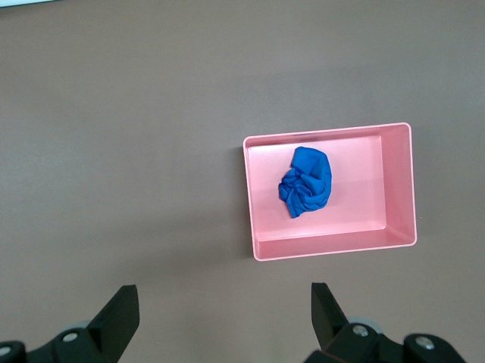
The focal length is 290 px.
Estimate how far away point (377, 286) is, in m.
0.671
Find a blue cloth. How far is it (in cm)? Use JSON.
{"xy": [305, 187], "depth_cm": 60.4}
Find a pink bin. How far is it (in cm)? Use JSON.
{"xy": [369, 215], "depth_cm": 65.7}
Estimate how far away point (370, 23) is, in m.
0.623
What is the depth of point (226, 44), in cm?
62.4
